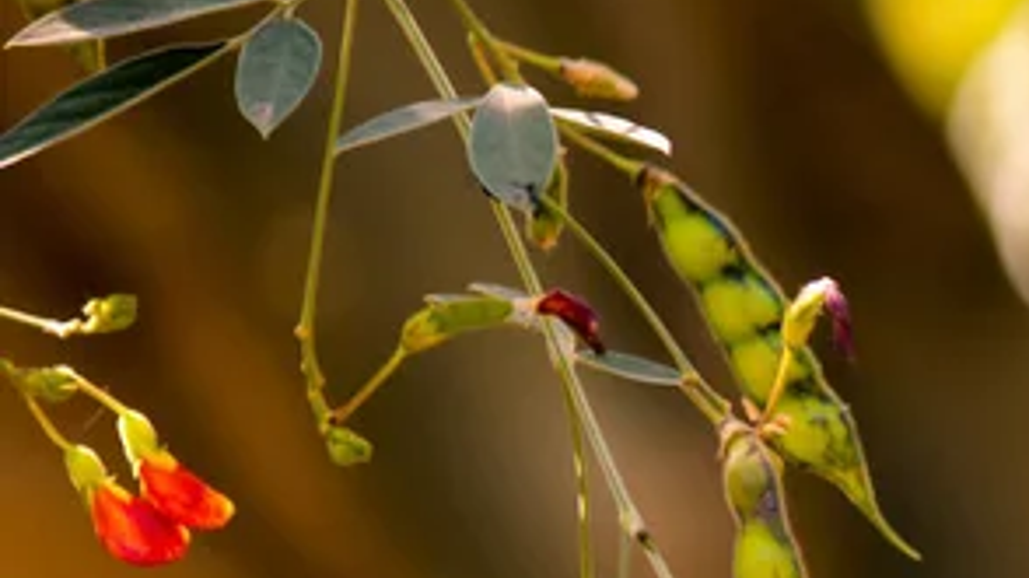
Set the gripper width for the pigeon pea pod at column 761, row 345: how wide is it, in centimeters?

1.1

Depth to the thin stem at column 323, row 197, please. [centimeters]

54.8

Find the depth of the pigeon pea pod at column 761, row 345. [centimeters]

56.6

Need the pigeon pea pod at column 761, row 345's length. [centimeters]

6.3

